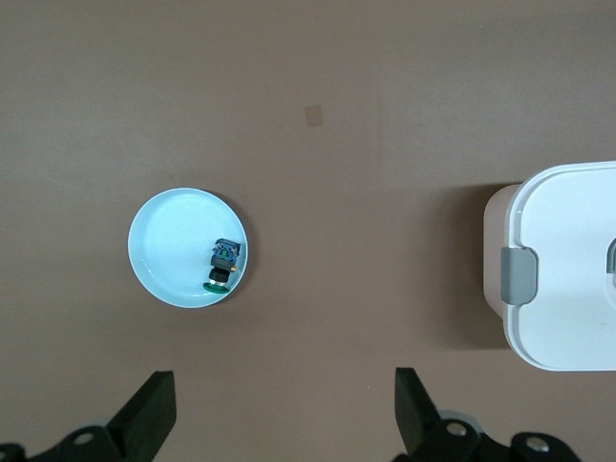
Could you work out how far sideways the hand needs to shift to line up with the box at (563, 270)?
right by 11 inches
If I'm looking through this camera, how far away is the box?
16 inches
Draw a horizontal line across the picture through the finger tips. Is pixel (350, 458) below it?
yes
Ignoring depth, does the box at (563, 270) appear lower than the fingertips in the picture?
no
